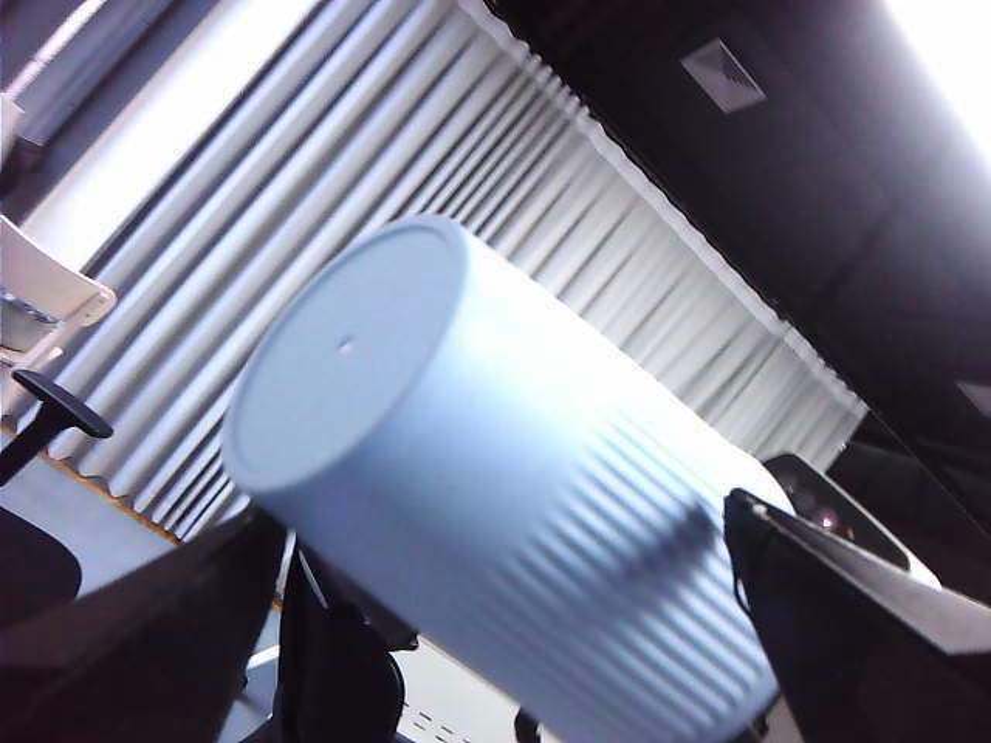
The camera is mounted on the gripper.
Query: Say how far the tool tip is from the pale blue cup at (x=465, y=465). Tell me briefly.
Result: Measured at the fingertips, my distance to the pale blue cup at (x=465, y=465) is 1.9 cm.
